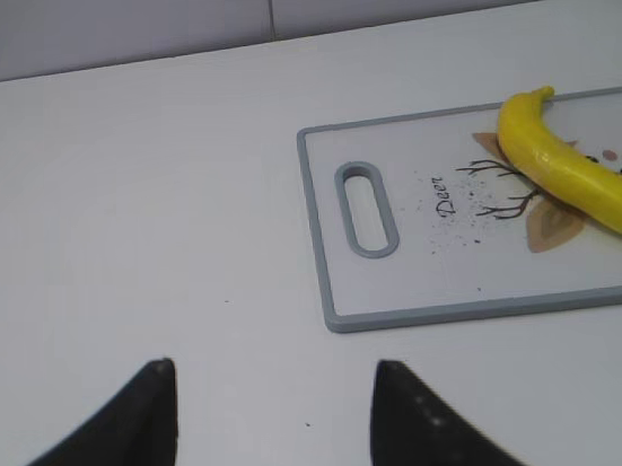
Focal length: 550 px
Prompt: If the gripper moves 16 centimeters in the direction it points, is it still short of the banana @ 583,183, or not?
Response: yes

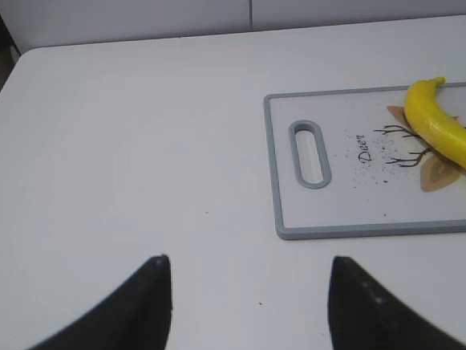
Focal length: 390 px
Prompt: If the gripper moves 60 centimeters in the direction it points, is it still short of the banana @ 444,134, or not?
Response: no

